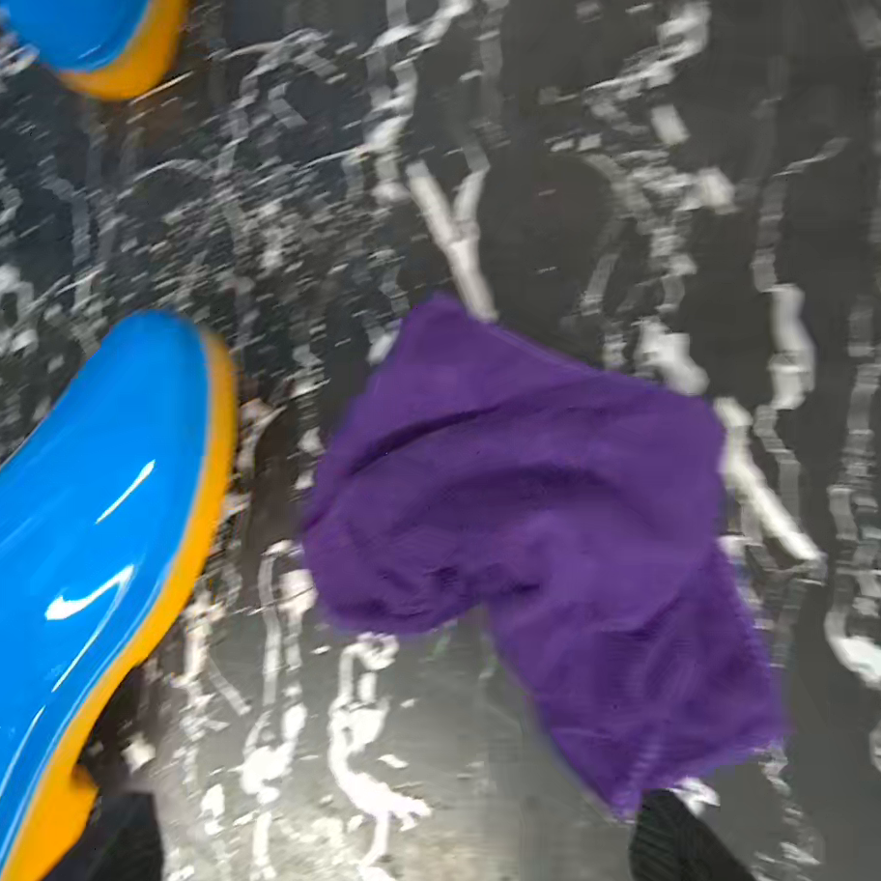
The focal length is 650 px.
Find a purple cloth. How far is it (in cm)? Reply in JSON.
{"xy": [519, 482], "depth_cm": 25.9}
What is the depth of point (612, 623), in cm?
25.3
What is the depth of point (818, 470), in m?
0.284
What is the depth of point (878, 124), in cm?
29.5
